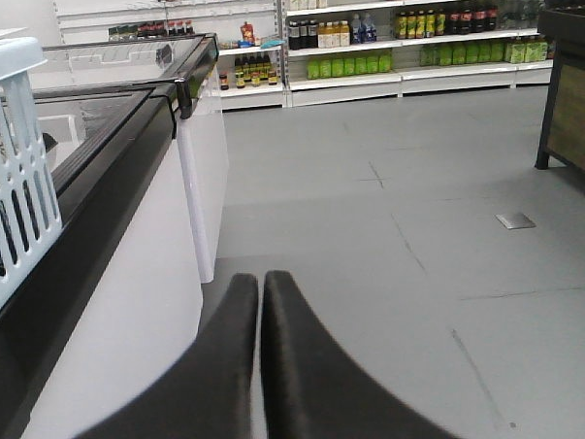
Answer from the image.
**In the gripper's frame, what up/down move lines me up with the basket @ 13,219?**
0.068 m down.

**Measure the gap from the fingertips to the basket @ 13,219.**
0.261 m.

